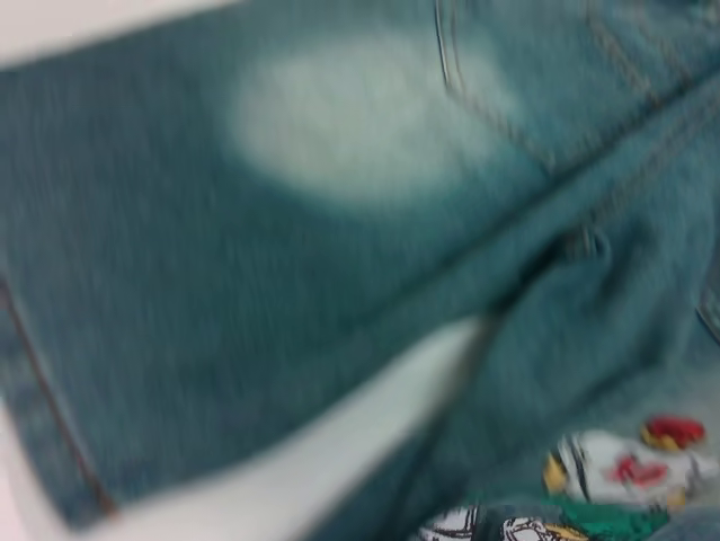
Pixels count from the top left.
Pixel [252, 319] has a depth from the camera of 296 millimetres.
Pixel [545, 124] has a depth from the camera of 404 millimetres.
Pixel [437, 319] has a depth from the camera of 320 millimetres.
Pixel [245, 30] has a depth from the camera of 369 millimetres.
